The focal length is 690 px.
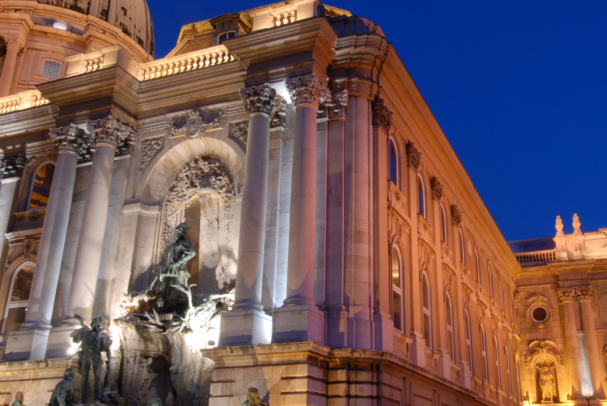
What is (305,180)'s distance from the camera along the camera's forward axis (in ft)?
67.6

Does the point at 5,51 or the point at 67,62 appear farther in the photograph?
the point at 5,51

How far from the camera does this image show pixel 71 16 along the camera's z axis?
4339cm

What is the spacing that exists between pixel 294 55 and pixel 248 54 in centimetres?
174

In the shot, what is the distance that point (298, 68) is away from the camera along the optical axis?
73.1ft

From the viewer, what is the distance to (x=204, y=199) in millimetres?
24894

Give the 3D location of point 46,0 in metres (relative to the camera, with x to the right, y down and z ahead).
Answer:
(-15.77, -12.52, 43.91)

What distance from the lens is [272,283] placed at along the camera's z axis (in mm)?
20468

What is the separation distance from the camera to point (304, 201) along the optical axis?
20420mm

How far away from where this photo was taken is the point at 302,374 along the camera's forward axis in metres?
17.8

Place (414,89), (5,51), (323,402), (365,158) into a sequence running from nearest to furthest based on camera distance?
(323,402), (365,158), (414,89), (5,51)

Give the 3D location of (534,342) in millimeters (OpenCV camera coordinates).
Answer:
(15147, 9138, 43796)

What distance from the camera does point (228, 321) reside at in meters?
19.5

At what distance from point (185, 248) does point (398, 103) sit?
9353 millimetres

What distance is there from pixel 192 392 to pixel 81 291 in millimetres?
5700

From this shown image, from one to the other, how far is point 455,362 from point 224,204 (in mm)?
12211

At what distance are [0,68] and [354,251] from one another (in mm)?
29819

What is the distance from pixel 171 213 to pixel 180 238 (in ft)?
8.72

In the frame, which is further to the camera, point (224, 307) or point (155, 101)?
point (155, 101)

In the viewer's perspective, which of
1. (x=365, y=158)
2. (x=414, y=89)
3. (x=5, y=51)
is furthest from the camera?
(x=5, y=51)

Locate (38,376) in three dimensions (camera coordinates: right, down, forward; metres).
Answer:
(-8.52, 5.60, 23.05)

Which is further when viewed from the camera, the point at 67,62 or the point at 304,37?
the point at 67,62

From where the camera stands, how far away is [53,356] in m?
23.3
